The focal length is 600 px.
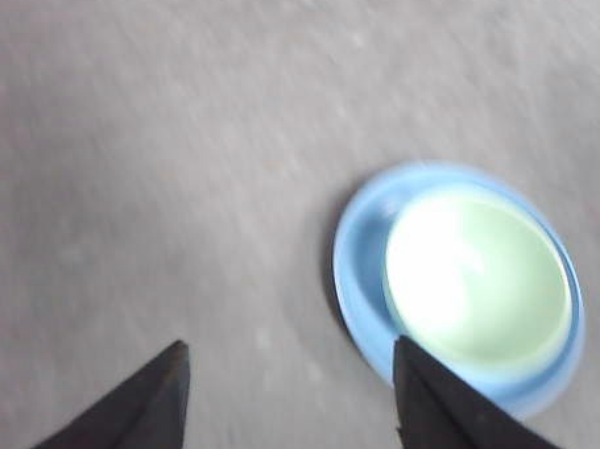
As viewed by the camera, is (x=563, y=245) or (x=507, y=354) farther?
(x=563, y=245)

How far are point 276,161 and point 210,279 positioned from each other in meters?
0.12

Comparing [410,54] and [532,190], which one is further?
[410,54]

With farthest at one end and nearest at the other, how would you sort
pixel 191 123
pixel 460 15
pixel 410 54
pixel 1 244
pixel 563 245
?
pixel 460 15 > pixel 410 54 > pixel 563 245 > pixel 191 123 > pixel 1 244

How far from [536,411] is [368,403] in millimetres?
131

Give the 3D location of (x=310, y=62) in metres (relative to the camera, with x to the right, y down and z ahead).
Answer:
(0.010, -0.147, 0.540)

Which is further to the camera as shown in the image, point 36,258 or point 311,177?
point 311,177

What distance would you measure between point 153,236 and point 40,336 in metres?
0.10

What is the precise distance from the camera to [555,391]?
0.46 m

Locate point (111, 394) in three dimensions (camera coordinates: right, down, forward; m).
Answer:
(-0.031, 0.028, 0.098)

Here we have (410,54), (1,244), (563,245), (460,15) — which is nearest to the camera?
(1,244)

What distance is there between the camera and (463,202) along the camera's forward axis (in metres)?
0.48

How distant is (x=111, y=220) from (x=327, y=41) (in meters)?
0.26

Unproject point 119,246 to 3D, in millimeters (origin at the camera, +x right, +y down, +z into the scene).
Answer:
(-129, 16, 427)

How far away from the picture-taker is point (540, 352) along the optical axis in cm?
41.3

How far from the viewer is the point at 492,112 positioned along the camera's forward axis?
22.28 inches

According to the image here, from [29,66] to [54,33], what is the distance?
3.8cm

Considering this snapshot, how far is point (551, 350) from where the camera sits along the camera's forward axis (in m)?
0.41

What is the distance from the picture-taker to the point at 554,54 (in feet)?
2.03

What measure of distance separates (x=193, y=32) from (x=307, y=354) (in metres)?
0.30

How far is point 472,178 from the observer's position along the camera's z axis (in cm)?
49.6

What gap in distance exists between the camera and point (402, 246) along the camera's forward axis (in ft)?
1.54

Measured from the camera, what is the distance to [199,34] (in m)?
0.52
